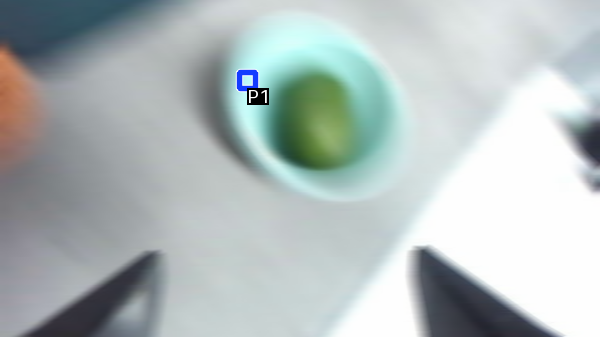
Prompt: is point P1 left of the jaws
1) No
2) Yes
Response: 2

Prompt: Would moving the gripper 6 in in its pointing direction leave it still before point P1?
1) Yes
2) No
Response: 1

